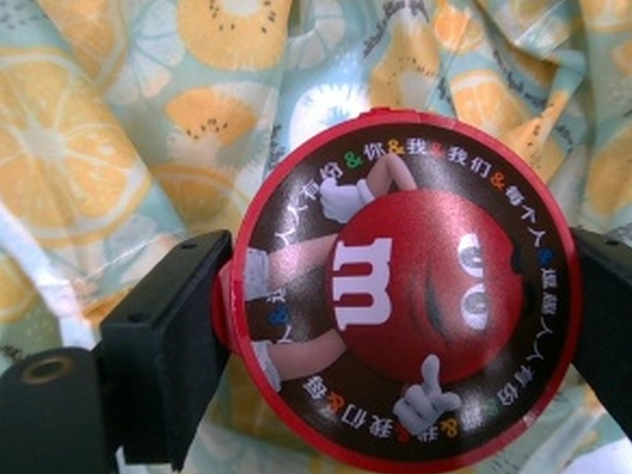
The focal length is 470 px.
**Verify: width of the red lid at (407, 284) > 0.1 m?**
nope

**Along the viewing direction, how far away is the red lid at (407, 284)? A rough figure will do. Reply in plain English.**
Around 0.08 m.

